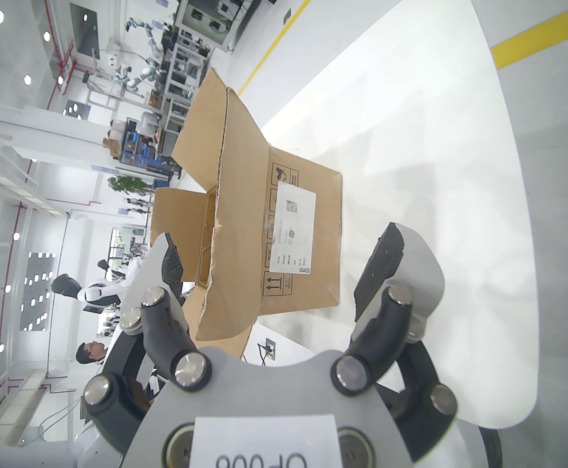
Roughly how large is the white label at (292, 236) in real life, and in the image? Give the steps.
Physical span ≈ 12.5 cm
Edge pixels: (289, 272), (297, 187)
Span in the image = √((297 - 289)² + (272 - 187)²) = 85 px
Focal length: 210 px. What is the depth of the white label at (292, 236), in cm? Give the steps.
Depth = focal length · physical span / span in the image = 210 · 12.5 / 85 = 30.9 cm
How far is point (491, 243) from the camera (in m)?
0.204
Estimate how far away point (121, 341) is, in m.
0.077
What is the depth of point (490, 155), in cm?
21.1
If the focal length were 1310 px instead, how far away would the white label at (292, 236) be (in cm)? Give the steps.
Depth = focal length · physical span / span in the image = 1310 · 12.5 / 85 = 192.6 cm
